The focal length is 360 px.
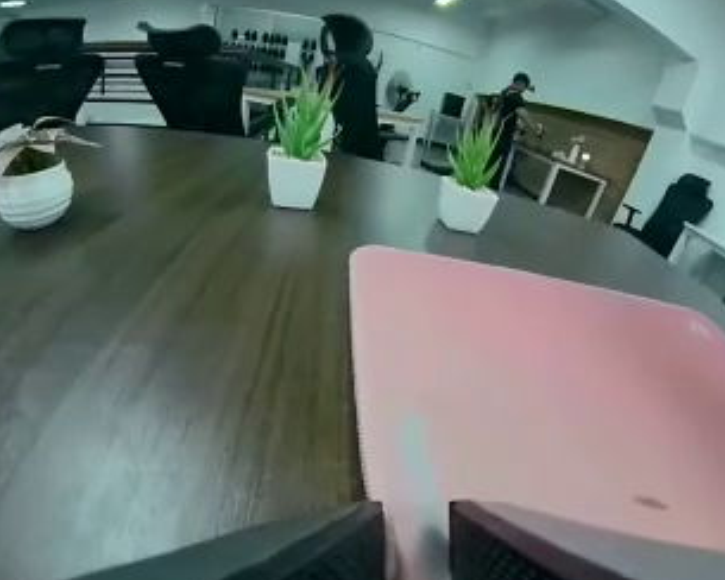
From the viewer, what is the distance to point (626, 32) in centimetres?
287.9

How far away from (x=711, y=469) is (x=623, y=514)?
0.269 feet

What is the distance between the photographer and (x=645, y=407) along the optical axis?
14.8 cm

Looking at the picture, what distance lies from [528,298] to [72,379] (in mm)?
282

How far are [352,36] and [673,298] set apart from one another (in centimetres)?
129.8

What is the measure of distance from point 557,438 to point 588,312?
17.1 centimetres

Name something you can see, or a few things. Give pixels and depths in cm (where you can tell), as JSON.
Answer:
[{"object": "dark brown wooden tabletop", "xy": [36, 395]}, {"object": "flat pink desk mat", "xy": [585, 414], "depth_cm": 13.8}]

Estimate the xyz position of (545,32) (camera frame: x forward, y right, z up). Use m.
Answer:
(4.194, 2.504, 3.782)

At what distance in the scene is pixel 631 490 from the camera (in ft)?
0.371

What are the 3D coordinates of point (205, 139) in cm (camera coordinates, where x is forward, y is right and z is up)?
(56.3, -26.2, 25.2)

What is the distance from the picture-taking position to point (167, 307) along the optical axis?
17.9cm

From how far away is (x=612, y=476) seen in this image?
4.58 inches

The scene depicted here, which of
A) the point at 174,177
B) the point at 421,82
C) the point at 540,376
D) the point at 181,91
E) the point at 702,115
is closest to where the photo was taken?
the point at 540,376

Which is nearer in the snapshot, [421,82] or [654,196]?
[654,196]

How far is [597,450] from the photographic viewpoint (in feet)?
0.410

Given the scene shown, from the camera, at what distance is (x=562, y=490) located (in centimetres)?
11.1

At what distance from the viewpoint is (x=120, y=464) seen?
10.3 centimetres

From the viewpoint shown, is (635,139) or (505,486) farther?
(635,139)
